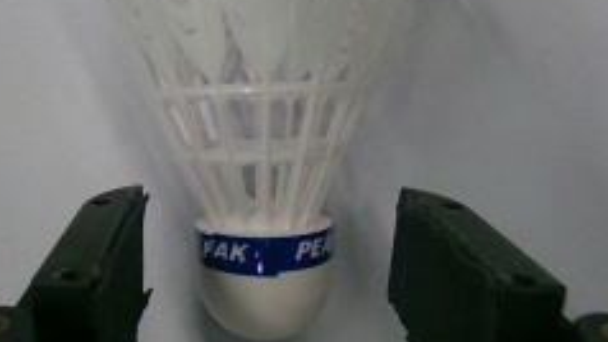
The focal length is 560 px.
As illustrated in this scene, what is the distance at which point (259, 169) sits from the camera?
0.295ft

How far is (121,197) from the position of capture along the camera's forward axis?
3.37 inches

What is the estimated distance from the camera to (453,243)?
8.0 cm

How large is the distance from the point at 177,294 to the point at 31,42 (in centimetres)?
6.9

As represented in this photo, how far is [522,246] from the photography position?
11.7 cm

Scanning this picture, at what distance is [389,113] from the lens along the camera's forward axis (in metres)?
0.12

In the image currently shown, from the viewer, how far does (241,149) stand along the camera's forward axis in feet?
0.29

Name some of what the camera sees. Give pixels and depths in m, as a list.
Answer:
- shuttlecock (266,72): 0.083 m

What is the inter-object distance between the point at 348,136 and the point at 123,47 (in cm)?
6.0

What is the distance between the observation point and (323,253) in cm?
9.8

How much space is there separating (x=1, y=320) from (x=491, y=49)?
4.17 inches

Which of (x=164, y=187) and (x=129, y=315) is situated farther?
(x=164, y=187)

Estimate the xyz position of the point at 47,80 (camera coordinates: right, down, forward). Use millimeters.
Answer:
(-60, -21, 123)

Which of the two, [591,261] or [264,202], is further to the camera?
[591,261]

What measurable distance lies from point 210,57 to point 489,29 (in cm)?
6.8

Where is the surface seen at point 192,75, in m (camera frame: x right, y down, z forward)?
(-0.017, -0.015, 0.085)

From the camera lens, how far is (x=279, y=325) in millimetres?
97
